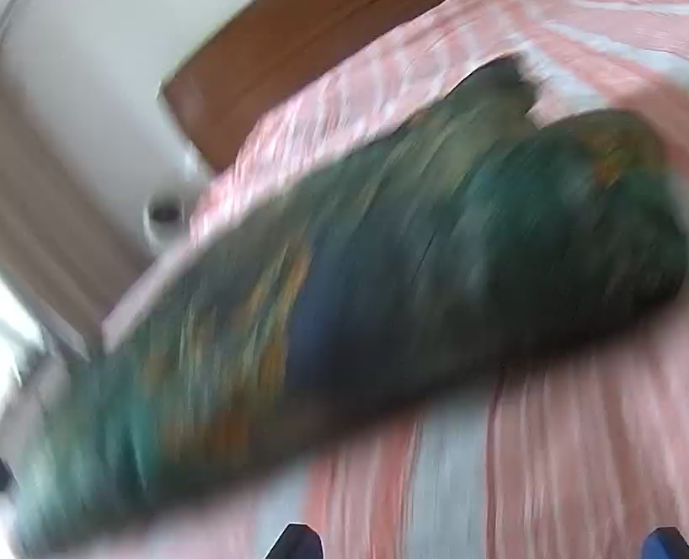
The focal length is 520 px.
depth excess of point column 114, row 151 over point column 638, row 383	2.55 meters
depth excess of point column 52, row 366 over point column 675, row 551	2.43 meters
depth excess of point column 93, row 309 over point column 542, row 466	2.60 meters
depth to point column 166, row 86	2.23 meters
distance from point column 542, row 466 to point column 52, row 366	2.93 meters
